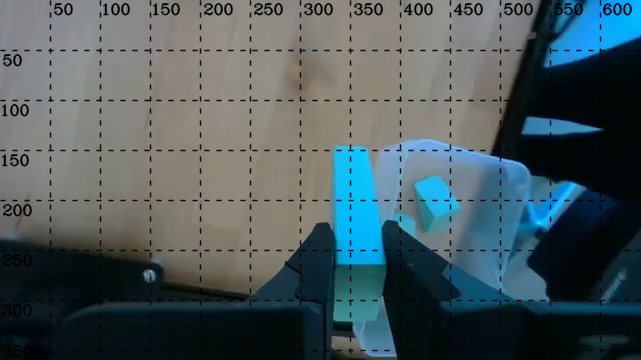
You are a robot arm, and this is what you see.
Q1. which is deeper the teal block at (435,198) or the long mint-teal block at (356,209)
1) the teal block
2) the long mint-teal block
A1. 1

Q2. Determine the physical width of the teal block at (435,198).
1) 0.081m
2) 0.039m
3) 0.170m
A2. 2

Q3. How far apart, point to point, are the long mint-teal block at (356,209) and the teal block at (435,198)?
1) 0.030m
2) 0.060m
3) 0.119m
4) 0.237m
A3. 4

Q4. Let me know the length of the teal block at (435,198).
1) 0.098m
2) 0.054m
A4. 2

